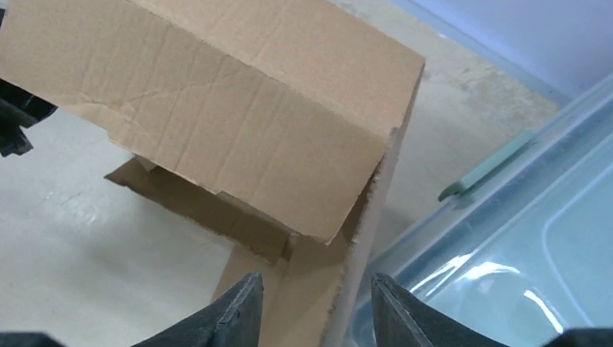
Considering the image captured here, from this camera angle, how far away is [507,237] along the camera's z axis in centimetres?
24.6

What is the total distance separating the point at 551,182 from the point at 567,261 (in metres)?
0.05

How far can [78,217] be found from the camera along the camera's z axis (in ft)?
1.41

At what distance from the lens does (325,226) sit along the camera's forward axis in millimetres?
198

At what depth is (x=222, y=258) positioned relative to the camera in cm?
43.0

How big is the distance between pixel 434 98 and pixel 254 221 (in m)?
0.27

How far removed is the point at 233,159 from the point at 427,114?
1.223ft

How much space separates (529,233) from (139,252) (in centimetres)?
35.3

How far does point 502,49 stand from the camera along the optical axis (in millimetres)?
557

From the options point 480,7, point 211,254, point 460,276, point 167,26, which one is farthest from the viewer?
point 480,7

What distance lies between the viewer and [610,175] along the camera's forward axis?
266 millimetres

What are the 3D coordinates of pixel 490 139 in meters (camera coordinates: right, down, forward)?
(0.226, -0.041, 0.509)

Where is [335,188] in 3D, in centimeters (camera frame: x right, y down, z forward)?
(1.4, 0.7, 19.2)

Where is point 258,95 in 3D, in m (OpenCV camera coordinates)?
(-0.020, -0.033, 0.183)

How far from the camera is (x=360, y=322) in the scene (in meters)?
0.24

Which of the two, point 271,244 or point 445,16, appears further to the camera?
point 445,16

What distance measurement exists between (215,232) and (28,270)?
0.18 m

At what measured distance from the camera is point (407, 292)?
0.377 ft

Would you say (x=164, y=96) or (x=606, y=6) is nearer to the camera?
(x=164, y=96)

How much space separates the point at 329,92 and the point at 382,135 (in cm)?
3.0

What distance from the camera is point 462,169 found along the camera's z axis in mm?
491

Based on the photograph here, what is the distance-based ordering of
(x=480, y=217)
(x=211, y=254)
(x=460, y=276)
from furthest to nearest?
(x=211, y=254)
(x=480, y=217)
(x=460, y=276)
